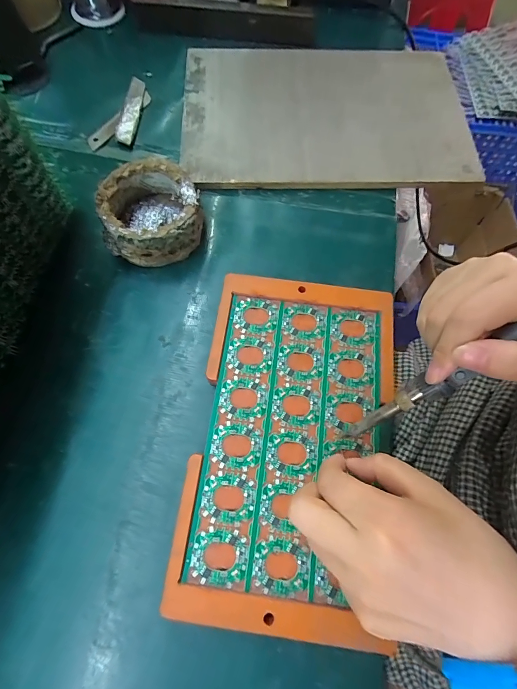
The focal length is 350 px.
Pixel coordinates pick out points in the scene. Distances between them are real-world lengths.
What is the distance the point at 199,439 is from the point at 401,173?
0.314 meters

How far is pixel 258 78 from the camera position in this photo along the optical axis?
0.379 metres

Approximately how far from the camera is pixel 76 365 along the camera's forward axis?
276 millimetres

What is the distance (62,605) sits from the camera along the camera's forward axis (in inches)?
8.57

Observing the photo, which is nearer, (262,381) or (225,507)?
(225,507)

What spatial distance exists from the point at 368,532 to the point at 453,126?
16.44 inches

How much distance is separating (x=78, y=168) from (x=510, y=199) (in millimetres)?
1119

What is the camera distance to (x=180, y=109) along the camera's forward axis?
367 mm

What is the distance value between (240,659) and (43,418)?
0.682 ft

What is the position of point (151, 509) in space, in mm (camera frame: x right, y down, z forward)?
(-73, 113, 239)

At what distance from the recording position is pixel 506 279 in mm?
185

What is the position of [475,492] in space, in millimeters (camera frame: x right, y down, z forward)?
(182, 124, 291)

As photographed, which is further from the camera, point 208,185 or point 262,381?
point 208,185

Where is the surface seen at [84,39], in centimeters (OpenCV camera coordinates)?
(-20.6, -36.2, 41.2)

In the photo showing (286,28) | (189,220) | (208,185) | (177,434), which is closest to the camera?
(177,434)

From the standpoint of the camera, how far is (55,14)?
0.415 m

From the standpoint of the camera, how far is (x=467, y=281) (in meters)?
0.202

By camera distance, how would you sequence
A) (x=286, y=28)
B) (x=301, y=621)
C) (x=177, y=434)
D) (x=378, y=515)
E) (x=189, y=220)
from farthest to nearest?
(x=286, y=28), (x=189, y=220), (x=177, y=434), (x=301, y=621), (x=378, y=515)

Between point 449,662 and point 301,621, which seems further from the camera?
point 301,621

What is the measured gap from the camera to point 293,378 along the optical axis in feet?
0.869

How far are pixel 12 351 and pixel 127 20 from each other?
16.44 inches

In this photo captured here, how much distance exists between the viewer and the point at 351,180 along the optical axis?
13.32 inches

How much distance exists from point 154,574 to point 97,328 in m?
0.186
